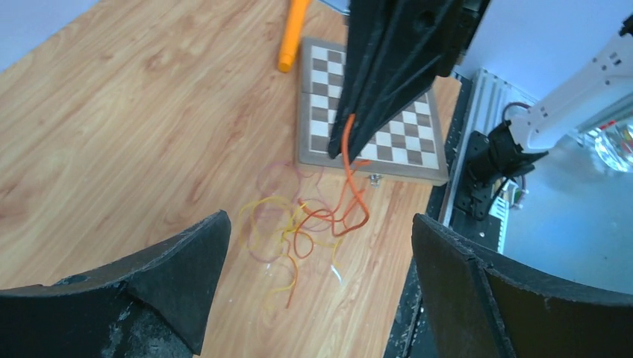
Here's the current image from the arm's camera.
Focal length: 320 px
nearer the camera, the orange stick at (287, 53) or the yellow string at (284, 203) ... yellow string
